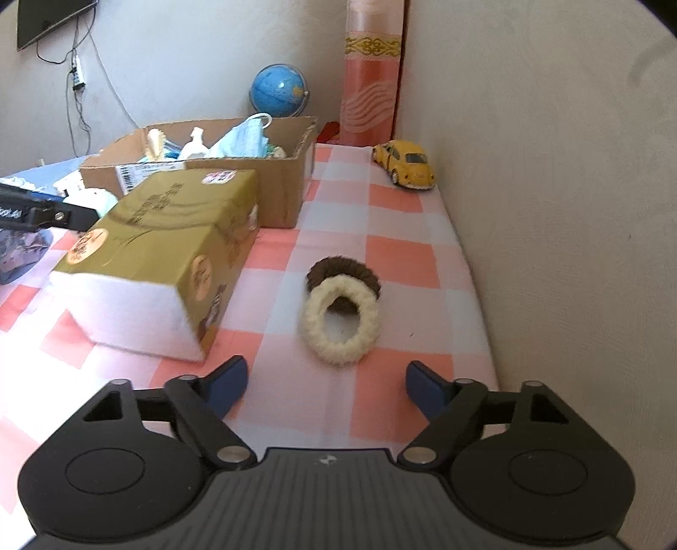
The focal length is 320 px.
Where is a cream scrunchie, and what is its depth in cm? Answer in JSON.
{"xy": [342, 285], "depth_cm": 17.2}
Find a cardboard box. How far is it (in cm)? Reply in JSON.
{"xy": [149, 281], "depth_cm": 12.5}
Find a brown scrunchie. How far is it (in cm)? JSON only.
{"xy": [332, 266], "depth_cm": 20.6}
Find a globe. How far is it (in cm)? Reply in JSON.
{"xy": [278, 92], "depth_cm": 89.7}
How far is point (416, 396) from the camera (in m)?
0.126
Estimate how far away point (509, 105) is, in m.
0.173
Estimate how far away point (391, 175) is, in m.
0.352
